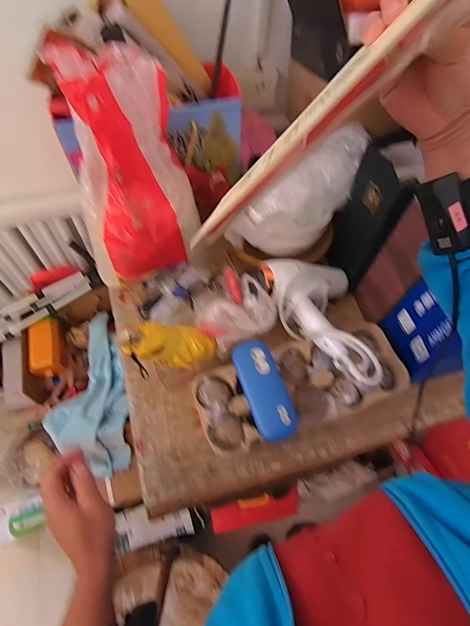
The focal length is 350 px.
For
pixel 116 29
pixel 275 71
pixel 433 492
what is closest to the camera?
pixel 433 492

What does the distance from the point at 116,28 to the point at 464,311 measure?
0.655 meters

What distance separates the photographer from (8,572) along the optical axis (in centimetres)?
124.9

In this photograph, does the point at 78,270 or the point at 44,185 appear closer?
the point at 44,185

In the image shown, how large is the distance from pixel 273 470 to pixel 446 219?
456 millimetres

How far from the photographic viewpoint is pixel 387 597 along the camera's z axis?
9.19 inches

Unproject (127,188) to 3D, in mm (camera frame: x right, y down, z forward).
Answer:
(-165, -192, 534)

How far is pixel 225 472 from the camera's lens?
582 mm

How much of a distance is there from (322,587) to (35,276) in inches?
42.80

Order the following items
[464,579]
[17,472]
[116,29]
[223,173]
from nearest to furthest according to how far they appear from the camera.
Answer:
[464,579], [116,29], [223,173], [17,472]

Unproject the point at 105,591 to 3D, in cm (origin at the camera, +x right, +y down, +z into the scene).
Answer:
(-14.7, 31.6, 39.4)

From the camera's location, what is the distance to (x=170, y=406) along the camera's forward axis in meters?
0.623

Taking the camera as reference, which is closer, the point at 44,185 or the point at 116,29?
the point at 116,29

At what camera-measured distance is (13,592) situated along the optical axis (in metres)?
1.288

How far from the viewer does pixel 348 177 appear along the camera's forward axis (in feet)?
2.059

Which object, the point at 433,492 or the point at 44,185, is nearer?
the point at 433,492

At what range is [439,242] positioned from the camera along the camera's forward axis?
333mm

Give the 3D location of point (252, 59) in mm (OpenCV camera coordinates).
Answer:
(40, -572, 784)

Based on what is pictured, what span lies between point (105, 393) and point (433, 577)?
853 millimetres

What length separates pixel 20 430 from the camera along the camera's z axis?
117.9 cm

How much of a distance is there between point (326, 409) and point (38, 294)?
35.27 inches

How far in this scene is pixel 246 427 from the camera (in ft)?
1.798

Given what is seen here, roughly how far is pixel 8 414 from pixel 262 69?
1.276 meters
